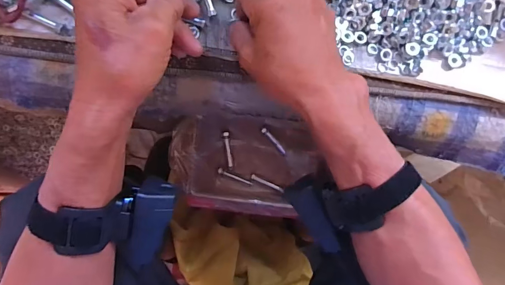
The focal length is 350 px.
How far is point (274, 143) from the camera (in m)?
0.52
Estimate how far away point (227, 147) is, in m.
0.52
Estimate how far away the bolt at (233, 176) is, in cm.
53.2
